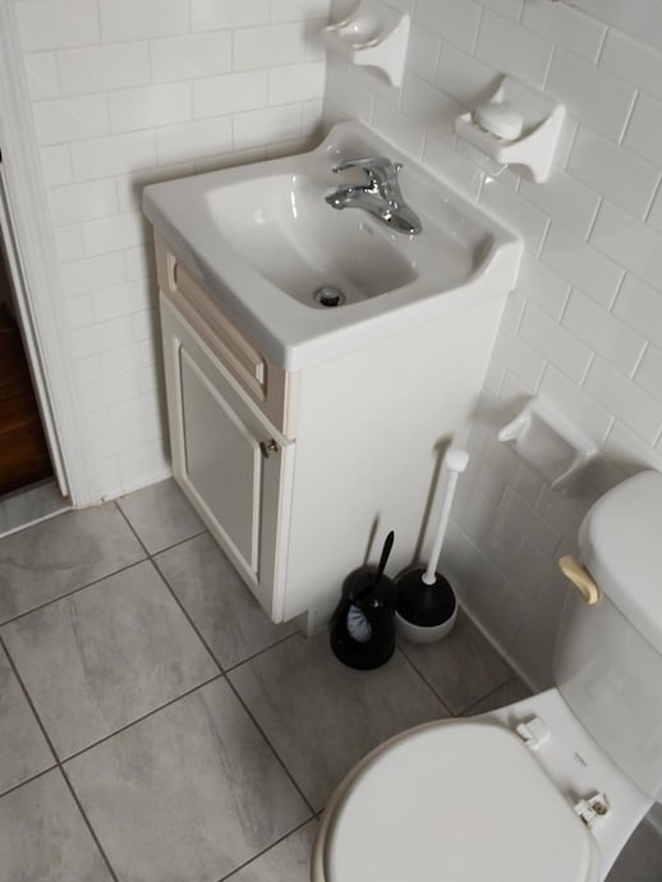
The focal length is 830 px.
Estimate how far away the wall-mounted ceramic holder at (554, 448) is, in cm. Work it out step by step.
Edge pixels: (515, 415), (580, 471)
Actual span ≈ 15.1 cm
Apparent span = sqrt((580 - 515)^2 + (471 - 415)^2) = 86 px
Distance = focal length * actual span / apparent span = 830 * 15.1 / 86 = 145.7 cm
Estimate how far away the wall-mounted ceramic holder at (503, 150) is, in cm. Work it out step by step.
Edge pixels: (456, 117), (553, 165)
Actual span ≈ 16.3 cm
Apparent span = sqrt((553 - 456)^2 + (165 - 117)^2) = 108 px
Distance = focal length * actual span / apparent span = 830 * 16.3 / 108 = 125.3 cm
